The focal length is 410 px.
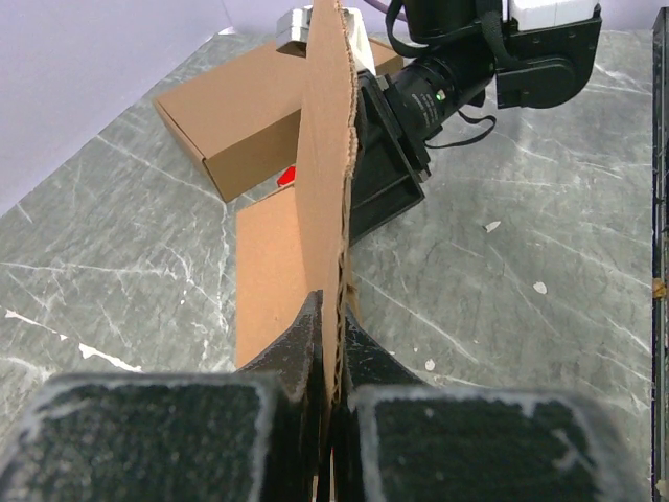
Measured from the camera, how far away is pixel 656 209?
13.40 inches

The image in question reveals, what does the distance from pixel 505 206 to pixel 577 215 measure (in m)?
0.059

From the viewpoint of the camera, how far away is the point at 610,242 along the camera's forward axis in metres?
0.328

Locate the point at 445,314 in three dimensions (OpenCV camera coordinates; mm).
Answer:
(87, 47, 316)

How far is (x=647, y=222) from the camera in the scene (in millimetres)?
333

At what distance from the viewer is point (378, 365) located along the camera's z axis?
3.21 inches

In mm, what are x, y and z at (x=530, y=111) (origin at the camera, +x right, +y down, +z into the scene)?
(220, -159, 453)

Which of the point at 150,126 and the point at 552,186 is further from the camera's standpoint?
the point at 150,126

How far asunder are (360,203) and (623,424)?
0.219 m

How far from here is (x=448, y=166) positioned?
16.55 inches

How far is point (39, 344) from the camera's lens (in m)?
0.378

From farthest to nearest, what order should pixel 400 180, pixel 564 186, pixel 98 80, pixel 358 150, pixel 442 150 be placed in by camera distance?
pixel 98 80
pixel 442 150
pixel 564 186
pixel 400 180
pixel 358 150

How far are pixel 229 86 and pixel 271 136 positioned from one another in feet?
0.384

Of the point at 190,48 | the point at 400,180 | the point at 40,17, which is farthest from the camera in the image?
the point at 190,48

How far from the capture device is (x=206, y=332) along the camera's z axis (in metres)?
0.350

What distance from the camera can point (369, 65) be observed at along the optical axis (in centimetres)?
30.3

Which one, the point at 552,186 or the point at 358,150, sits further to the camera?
the point at 552,186

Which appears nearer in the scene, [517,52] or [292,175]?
[517,52]

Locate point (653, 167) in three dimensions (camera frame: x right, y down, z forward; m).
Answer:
(0.291, -0.078, 0.368)

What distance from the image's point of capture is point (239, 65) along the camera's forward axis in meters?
0.528

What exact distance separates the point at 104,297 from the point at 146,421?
1.379 feet

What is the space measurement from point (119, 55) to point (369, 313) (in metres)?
0.605

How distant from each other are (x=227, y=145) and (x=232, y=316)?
0.176m
